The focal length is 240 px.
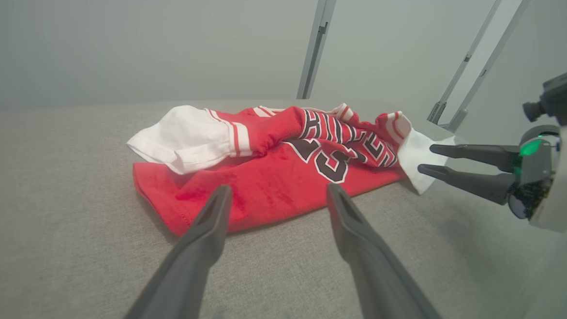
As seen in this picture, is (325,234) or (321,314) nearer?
(321,314)

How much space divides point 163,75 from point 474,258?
719 millimetres

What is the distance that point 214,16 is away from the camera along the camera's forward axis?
0.600m

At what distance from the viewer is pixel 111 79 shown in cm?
56.9

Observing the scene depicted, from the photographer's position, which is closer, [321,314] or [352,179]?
[321,314]

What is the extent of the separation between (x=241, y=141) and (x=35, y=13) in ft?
1.878

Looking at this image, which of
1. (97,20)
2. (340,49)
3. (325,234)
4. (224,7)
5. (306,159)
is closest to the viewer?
(325,234)

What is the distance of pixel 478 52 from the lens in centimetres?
117.2

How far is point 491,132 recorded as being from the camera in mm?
1216

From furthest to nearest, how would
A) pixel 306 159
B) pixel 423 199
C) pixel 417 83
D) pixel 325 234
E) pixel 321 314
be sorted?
pixel 417 83 → pixel 423 199 → pixel 306 159 → pixel 325 234 → pixel 321 314

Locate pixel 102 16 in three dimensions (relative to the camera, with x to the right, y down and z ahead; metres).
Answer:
(-0.391, -0.308, 0.492)

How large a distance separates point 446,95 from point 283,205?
1527mm

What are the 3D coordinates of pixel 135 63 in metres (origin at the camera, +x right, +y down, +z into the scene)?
(-0.365, -0.236, 0.575)

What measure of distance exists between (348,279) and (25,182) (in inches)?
11.19

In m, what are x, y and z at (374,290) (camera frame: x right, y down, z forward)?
(0.023, 0.034, 0.062)

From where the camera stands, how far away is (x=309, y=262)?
0.637 ft

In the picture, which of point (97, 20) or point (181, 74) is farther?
point (181, 74)

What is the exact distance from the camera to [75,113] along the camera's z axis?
1.009 feet

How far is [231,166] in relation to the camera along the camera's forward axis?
0.224 metres

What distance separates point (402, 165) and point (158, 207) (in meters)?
0.267

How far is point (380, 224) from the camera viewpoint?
0.243m

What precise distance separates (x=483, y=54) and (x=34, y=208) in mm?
1639

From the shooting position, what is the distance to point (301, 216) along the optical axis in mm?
227
